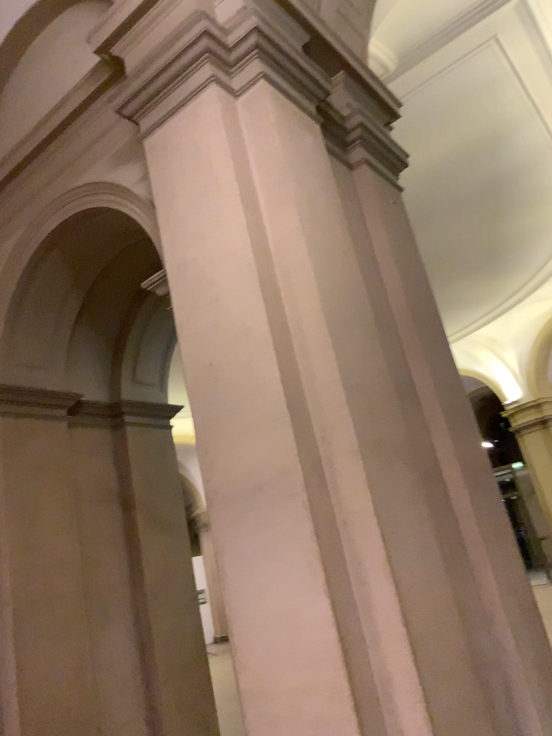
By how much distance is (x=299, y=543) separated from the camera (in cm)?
238

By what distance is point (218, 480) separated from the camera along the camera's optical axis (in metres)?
2.67

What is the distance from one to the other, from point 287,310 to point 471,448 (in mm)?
1514

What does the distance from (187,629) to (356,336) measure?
3.11 meters

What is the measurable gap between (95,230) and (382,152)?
2.06m

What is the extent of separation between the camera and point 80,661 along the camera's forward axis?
4.02 metres

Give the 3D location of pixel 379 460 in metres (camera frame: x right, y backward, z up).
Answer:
(0.44, -2.59, -0.42)

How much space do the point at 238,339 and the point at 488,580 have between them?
181 centimetres

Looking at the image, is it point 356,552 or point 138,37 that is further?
point 138,37

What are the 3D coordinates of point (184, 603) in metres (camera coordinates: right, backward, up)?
(-0.71, -4.84, -1.92)

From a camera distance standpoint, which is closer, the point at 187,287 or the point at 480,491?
the point at 187,287

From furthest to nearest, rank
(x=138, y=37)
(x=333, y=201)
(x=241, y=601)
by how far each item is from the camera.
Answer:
1. (x=138, y=37)
2. (x=333, y=201)
3. (x=241, y=601)

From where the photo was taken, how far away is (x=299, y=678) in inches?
90.1

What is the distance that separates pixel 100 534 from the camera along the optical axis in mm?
4582

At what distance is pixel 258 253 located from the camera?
111 inches

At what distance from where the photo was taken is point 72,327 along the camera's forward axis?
482cm

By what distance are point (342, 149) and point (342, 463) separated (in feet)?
7.24

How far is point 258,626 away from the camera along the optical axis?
245 cm

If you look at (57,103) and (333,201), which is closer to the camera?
(333,201)

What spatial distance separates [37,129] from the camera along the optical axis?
4.32 m

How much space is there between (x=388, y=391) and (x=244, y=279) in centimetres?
87

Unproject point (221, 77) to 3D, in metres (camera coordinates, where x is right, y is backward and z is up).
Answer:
(-0.27, -3.15, 1.45)

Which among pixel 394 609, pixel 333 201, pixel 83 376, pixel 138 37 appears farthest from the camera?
pixel 83 376
